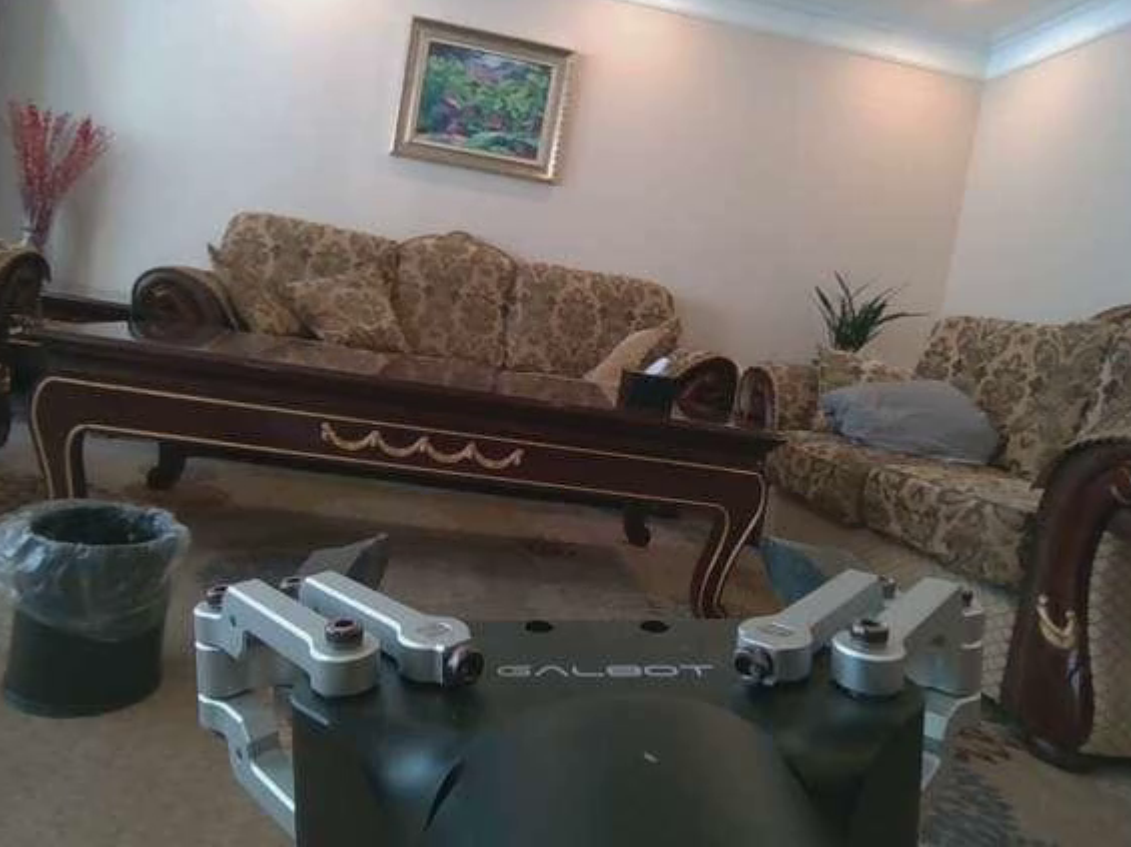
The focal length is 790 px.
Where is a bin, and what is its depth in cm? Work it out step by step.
Location: (83, 597)
Edges: (81, 499), (81, 715)
Size in pixels = 715 − 499 = 216 px
Physical size ≈ 34.3 cm
Depth = focal length × physical size ÷ size in pixels = 790 × 34.3 ÷ 216 = 125.4 cm
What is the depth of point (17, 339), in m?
2.285
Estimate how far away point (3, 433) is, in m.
2.334
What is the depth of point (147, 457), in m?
2.620
